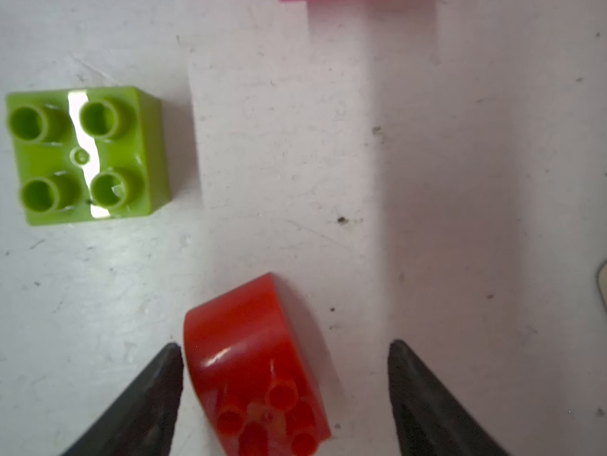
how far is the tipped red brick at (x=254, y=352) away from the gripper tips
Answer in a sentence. Measured from the fingertips, the tipped red brick at (x=254, y=352) is 1.5 centimeters away.
